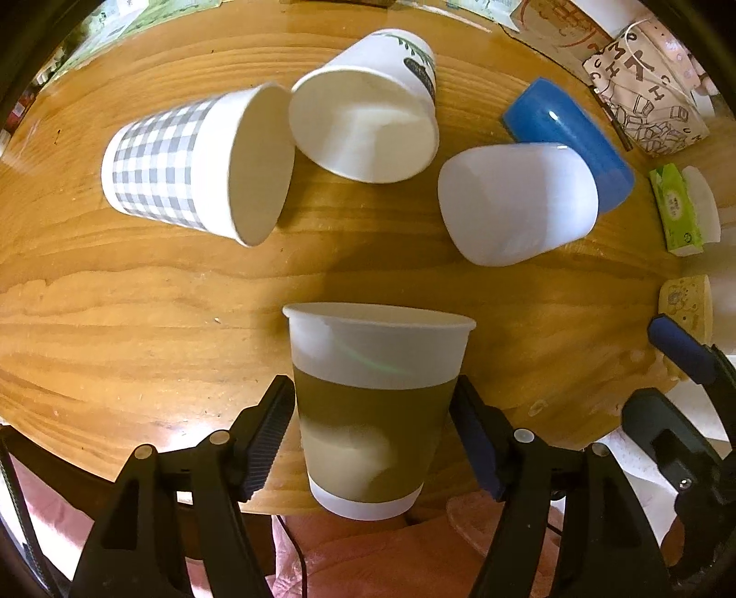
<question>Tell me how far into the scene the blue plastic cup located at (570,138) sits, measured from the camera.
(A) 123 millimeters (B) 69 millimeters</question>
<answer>(A) 123 millimeters</answer>
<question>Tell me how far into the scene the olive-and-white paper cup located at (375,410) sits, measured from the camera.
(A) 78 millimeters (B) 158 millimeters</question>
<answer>(A) 78 millimeters</answer>
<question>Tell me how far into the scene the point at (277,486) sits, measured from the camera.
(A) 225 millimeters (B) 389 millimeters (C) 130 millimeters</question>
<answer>(C) 130 millimeters</answer>
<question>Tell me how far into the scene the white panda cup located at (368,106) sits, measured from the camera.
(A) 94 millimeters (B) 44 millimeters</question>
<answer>(A) 94 millimeters</answer>
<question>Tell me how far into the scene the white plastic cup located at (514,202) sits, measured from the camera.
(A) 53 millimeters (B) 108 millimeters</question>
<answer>(B) 108 millimeters</answer>
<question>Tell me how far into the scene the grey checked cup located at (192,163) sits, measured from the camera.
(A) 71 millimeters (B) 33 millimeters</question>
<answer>(A) 71 millimeters</answer>
